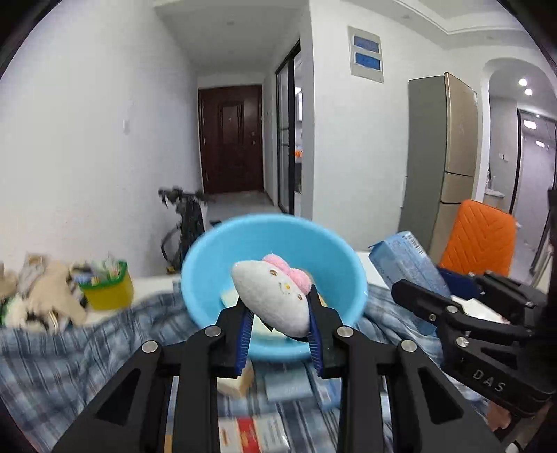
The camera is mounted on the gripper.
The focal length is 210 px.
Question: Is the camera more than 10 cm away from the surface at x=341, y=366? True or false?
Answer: False

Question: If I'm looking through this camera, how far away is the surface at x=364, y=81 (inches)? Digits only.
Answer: 51.1

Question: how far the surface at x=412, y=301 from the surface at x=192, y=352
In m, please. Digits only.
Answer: 0.130

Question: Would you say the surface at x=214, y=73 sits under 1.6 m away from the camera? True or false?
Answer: False

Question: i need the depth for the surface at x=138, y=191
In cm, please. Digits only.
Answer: 122.2

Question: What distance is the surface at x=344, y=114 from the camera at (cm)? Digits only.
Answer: 140.8

